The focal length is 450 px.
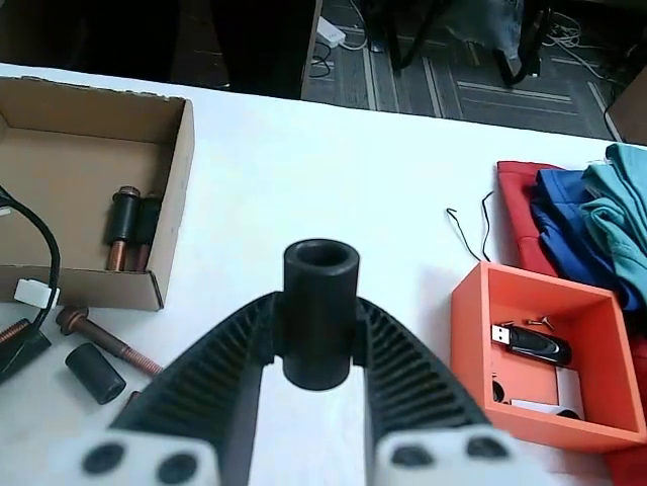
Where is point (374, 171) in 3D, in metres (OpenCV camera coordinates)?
(0.037, -0.063, 0.402)

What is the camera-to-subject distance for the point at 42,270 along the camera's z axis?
25.5cm

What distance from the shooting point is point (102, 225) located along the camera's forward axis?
12.86 inches

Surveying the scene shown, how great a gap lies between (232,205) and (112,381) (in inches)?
5.98

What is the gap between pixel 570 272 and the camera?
34.3 centimetres

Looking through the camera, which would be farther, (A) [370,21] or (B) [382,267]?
(A) [370,21]

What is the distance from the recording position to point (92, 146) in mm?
362

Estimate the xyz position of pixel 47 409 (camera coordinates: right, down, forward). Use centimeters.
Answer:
(-16.3, 9.5, 26.0)

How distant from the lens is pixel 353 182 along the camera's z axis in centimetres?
39.1

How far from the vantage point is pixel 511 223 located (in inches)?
15.50

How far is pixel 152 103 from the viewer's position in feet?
1.124

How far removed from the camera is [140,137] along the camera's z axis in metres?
0.369

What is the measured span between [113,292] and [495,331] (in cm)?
25.3

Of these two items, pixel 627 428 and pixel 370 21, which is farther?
pixel 370 21

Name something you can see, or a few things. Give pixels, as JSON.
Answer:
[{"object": "cardboard box", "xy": [173, 163]}]

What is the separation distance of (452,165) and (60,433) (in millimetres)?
359

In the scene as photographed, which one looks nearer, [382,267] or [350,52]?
[382,267]

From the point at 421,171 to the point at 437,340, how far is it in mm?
159
